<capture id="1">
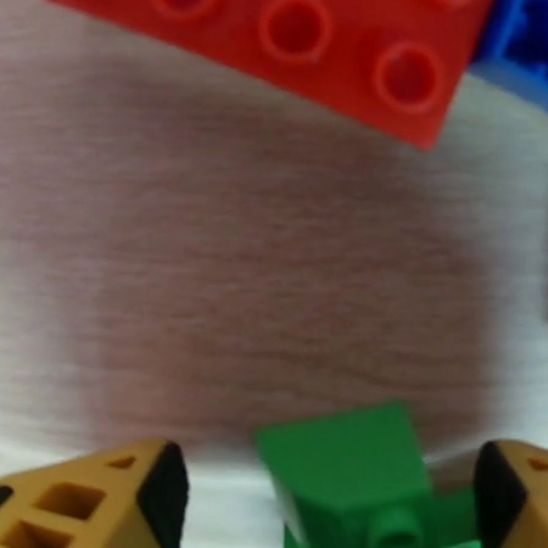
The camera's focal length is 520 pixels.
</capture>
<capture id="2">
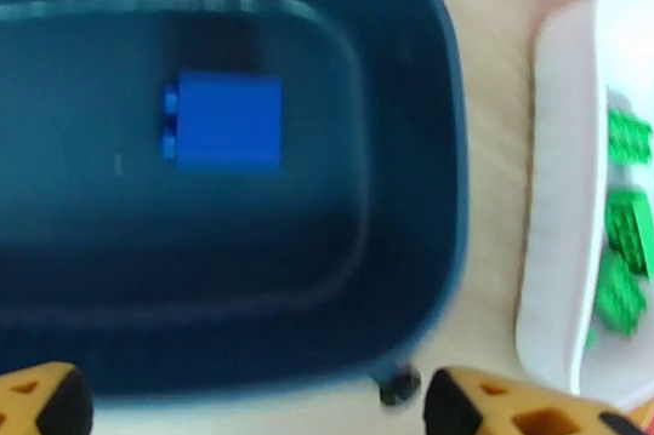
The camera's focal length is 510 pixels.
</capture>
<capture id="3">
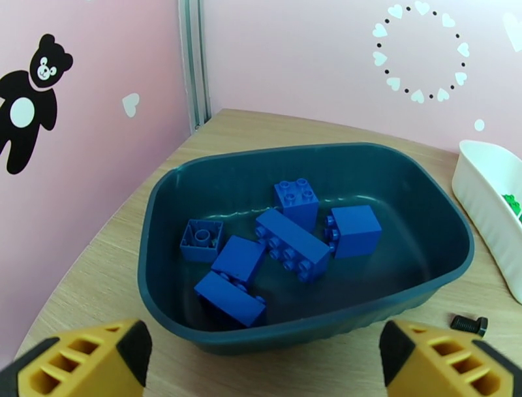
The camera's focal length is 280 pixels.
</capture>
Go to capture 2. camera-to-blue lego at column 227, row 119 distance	7.3 inches
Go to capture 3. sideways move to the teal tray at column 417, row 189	5.7 inches right
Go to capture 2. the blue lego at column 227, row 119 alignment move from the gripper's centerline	0.4 inches left, then 0.3 inches up
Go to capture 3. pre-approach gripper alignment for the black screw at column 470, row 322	6.6 inches right, then 2.9 inches down
